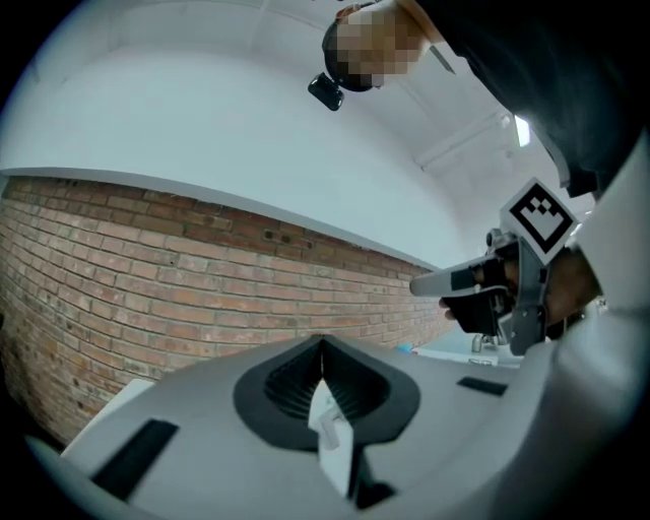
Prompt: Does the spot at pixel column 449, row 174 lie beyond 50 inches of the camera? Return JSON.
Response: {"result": true}

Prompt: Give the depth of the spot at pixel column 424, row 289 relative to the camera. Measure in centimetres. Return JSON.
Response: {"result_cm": 15.7}

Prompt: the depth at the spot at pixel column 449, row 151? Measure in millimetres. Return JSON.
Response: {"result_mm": 1336}

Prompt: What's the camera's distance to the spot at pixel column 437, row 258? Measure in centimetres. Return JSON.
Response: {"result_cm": 117.2}

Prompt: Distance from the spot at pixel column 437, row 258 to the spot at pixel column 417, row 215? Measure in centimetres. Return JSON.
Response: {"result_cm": 42.0}

